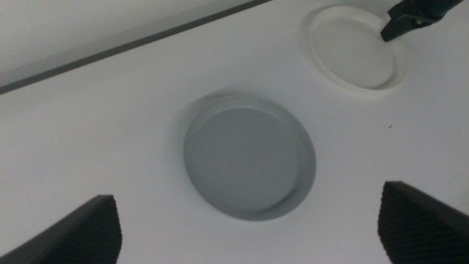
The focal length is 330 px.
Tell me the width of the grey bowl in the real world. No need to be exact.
186 mm
